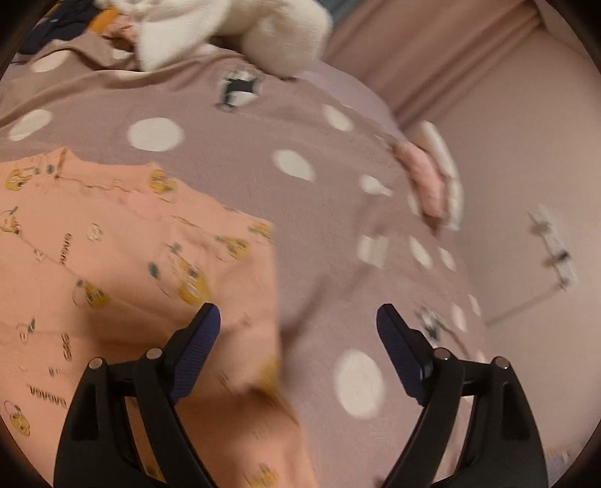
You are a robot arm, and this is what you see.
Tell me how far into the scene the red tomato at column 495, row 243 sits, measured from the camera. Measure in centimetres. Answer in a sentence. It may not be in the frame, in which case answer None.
None
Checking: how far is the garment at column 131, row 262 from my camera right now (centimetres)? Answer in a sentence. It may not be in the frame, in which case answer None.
That's 12.8 centimetres.
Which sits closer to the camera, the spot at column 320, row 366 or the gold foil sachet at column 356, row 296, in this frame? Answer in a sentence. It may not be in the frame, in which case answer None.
None
